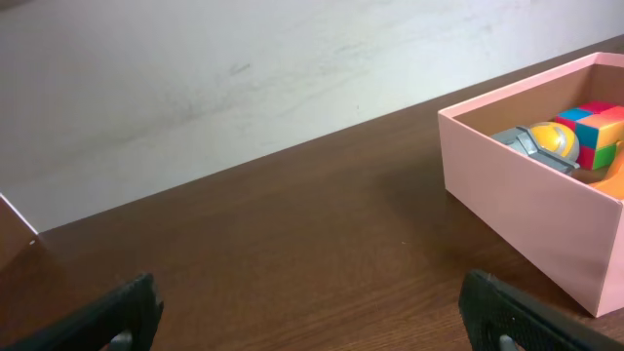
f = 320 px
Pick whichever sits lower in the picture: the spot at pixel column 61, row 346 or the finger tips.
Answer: The spot at pixel column 61, row 346
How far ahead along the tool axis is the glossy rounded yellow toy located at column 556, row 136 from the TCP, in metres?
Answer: Around 0.23 m
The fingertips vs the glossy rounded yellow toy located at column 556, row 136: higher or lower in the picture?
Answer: Lower
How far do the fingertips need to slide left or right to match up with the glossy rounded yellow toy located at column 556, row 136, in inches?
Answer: Right: 10 in
